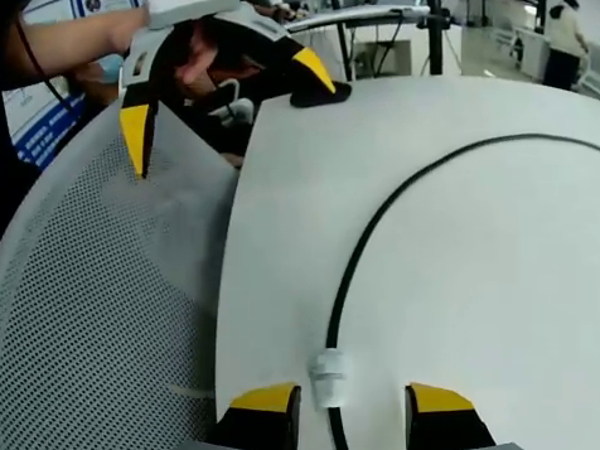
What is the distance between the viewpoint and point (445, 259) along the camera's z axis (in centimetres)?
16.5

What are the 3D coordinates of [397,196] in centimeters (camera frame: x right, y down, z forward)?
(8.2, -2.6, 21.4)

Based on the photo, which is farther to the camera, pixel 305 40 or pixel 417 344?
pixel 305 40

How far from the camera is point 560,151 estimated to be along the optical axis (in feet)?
0.693

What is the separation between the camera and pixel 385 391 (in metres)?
0.120

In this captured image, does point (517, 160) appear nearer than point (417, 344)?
No

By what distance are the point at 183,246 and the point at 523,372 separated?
0.282 meters

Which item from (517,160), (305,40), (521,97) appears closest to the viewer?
(517,160)

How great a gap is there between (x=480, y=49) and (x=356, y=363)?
526.5cm

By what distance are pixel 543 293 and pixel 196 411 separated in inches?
10.72

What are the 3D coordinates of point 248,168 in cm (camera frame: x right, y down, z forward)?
(-6.1, -6.7, 30.8)

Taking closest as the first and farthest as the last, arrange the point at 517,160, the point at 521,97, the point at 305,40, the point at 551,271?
the point at 551,271, the point at 517,160, the point at 521,97, the point at 305,40

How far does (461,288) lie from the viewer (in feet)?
0.482

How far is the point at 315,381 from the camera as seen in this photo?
0.424 ft

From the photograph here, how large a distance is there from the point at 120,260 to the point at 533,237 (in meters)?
0.335

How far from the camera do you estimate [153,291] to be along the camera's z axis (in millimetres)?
193

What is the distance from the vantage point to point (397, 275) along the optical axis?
16.7 centimetres

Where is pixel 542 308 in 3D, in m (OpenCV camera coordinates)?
(0.160, 0.051, 0.116)

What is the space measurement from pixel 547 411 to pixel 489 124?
1.109 ft

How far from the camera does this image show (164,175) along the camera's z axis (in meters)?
0.241

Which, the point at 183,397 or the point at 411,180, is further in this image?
the point at 411,180

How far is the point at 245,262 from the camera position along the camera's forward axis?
210mm

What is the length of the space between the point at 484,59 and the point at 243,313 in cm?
458.6
